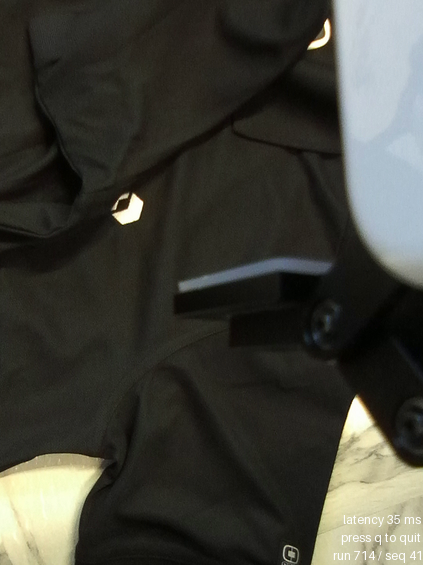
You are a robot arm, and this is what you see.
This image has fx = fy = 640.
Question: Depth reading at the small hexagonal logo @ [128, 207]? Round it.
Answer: 0.43m

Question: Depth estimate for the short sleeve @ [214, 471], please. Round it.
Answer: 0.43m

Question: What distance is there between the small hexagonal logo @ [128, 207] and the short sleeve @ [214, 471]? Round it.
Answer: 0.19m

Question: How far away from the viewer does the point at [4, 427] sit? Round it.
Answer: 0.40m

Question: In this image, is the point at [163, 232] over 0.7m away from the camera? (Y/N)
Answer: N

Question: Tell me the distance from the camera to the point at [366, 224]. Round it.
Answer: 0.08m

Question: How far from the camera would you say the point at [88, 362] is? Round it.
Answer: 0.42m

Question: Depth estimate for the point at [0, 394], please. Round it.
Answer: 0.40m

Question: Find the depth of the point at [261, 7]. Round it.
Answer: 0.44m

